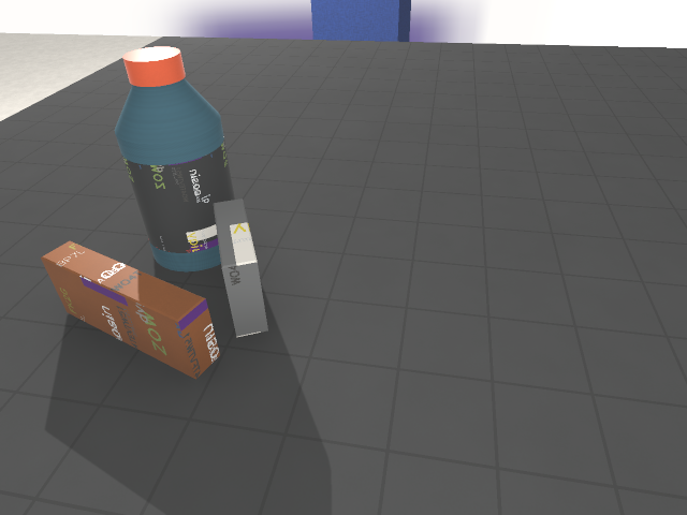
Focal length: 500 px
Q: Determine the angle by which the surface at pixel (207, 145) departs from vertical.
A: Roughly 0°.
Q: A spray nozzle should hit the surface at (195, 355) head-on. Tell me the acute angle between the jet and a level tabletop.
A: Roughly 0°.
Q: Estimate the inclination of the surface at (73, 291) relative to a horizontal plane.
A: Roughly 90°.
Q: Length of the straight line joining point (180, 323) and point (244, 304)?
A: Roughly 4cm.
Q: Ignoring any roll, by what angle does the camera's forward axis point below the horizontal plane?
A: Roughly 37°.
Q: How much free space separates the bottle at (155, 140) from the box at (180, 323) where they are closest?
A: Roughly 4cm.
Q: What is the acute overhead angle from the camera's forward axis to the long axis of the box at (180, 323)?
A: Roughly 59°.
